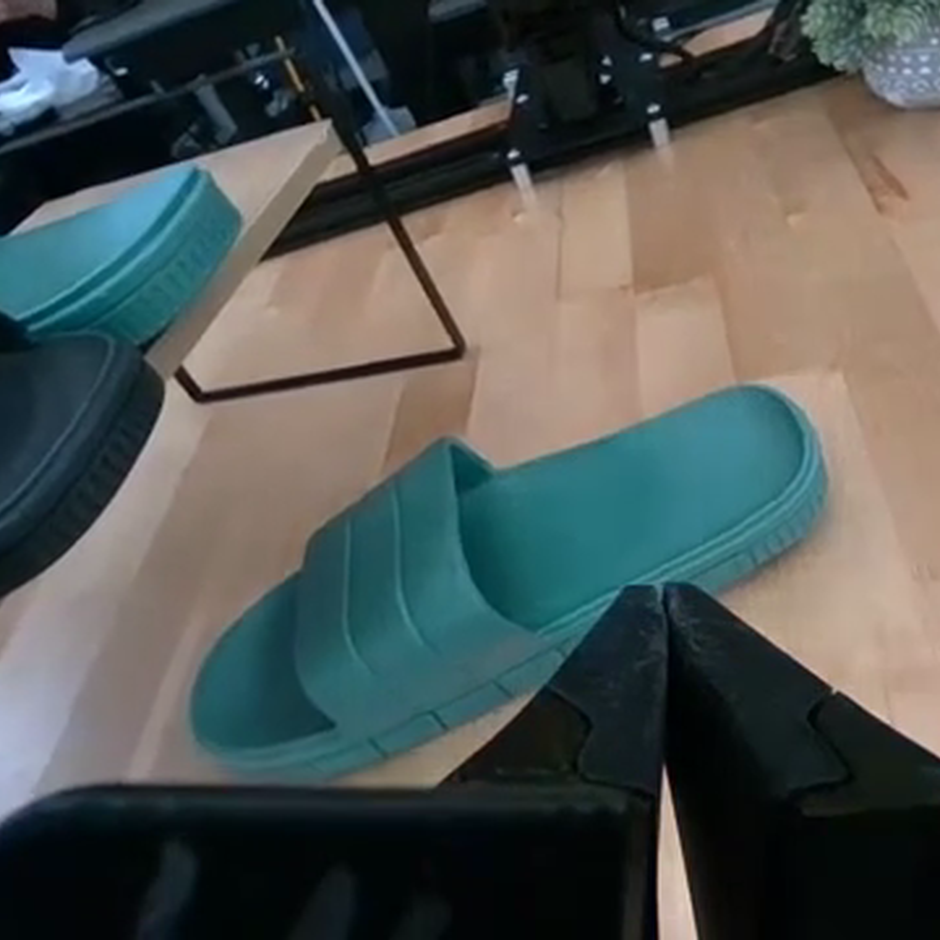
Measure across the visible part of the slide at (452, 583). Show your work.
Actual size ~ 27.2 cm
Edge pixels: (191, 721), (794, 403)
Apparent size = sqrt((794 - 191)**2 + (721 - 403)**2) = 682 px
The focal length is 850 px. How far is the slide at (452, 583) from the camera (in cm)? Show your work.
Distance = focal length * actual size / apparent size = 850 * 27.2 / 682 = 33.9 cm
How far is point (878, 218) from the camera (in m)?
0.47
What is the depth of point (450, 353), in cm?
52.0
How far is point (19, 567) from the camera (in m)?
0.19
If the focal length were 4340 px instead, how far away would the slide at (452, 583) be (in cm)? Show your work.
Distance = focal length * actual size / apparent size = 4340 * 27.2 / 682 = 173.1 cm
